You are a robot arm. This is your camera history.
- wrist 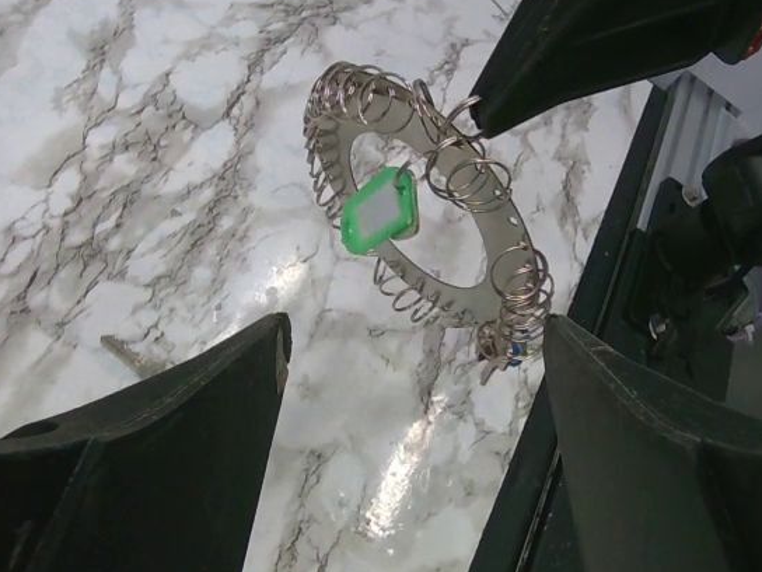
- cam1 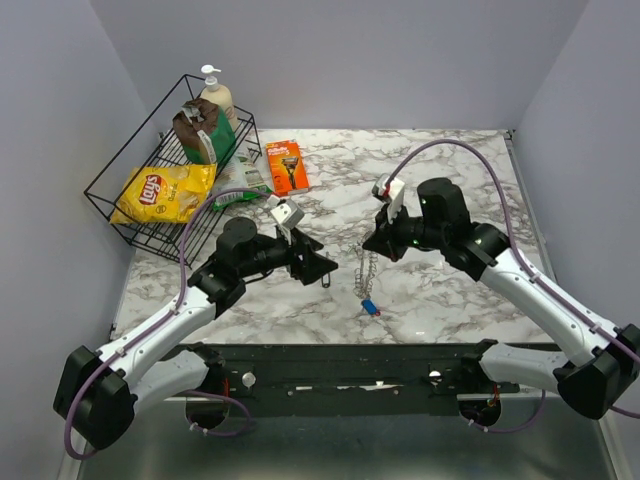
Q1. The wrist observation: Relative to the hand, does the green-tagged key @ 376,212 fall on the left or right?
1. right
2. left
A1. 2. left

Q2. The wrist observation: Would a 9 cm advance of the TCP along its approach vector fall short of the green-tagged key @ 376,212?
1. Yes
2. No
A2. 2. No

